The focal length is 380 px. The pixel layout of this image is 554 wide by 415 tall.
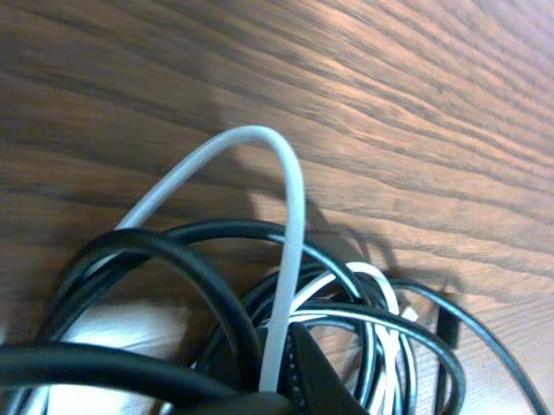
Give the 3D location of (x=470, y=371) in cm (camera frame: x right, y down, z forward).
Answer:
(11.6, 9.9, 22.8)

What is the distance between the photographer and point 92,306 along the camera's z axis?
0.282 ft

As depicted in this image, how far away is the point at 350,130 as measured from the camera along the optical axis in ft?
0.39

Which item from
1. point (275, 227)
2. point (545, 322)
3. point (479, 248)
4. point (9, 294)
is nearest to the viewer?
point (9, 294)

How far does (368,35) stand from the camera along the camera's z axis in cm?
11.2

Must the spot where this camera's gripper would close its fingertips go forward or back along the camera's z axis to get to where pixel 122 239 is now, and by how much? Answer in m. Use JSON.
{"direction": "back", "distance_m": 0.021}

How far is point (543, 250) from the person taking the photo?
242 mm

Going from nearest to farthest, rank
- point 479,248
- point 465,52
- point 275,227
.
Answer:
point 275,227 → point 465,52 → point 479,248

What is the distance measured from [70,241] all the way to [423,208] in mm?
127

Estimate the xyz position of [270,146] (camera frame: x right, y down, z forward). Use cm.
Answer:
(-0.2, -1.6, 10.2)

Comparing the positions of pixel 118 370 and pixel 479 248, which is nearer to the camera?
pixel 118 370

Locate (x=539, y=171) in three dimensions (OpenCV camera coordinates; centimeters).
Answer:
(14.2, -2.0, 20.6)

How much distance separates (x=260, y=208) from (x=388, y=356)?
3.04 inches

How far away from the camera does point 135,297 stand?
92mm

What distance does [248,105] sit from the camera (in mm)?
96

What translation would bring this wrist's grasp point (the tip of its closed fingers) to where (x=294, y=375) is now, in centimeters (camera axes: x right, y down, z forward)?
(0.8, -0.2, -2.4)

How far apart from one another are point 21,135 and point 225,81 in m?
0.04

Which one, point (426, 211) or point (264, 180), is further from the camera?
point (426, 211)

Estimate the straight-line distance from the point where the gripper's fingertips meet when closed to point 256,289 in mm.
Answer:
16

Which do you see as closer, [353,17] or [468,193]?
[353,17]

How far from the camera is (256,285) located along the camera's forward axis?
0.11 m

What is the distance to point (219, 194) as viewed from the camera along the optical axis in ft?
0.32

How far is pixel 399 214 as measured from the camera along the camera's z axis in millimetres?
145

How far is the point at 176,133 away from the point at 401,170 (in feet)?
0.28

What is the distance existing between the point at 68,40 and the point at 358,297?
10.2cm

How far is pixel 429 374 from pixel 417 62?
15.7cm

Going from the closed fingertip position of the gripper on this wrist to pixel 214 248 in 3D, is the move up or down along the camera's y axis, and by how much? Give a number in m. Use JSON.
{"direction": "up", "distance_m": 0.023}
